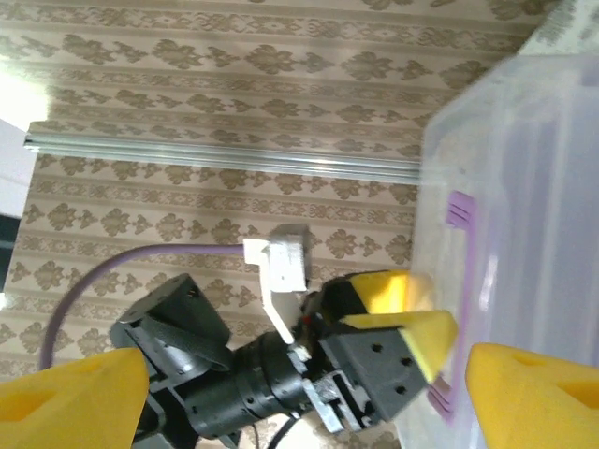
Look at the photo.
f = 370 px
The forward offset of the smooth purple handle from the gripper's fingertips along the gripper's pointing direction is 119 mm.
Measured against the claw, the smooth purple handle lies right.
